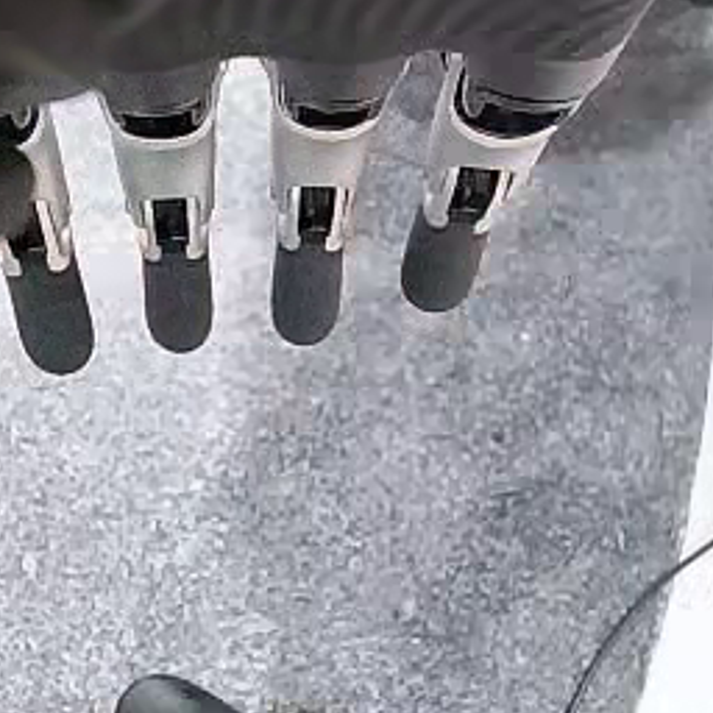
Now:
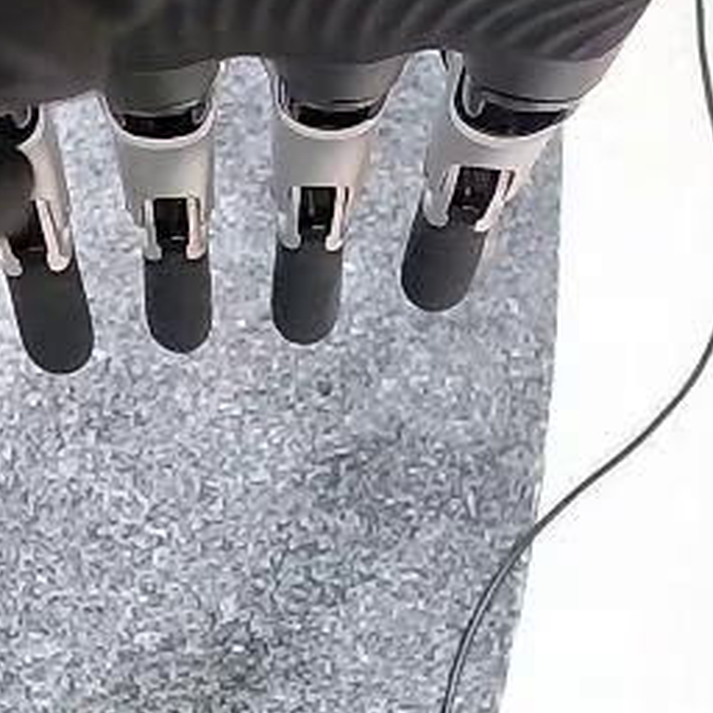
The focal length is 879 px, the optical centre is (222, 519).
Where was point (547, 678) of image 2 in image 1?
[681, 692]
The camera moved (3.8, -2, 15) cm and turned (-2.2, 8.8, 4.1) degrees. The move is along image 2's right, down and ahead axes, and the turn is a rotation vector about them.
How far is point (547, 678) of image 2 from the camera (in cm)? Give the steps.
In image 1: (681, 692)
Lens distortion: small
With the camera's turn undone = (681, 692) rotated by (2.2, -8.8, -4.1) degrees = (528, 621)
Shift in y = 621 − 678 = -57 px
Pixels from centre = 621 − 519 = 102 px
Depth = (focal length × move down − pixels from centre × move ahead) / shift = (879 × (-2) − 102 × 15) / (-57) = (-1758 − 1530) / (-57) = -3288 / (-57) = 57.7 cm
